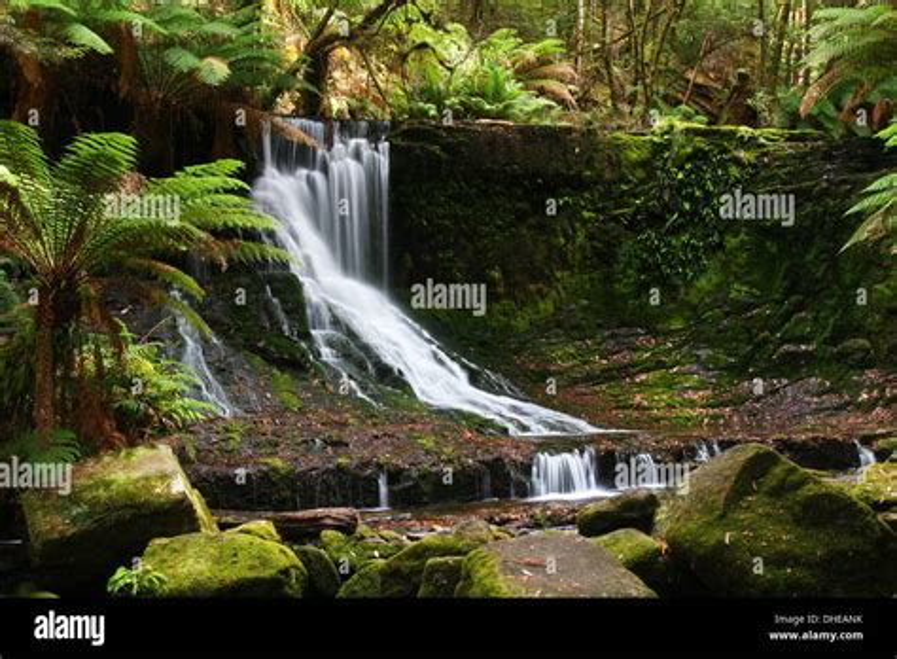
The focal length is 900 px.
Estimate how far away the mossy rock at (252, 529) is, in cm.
519.1
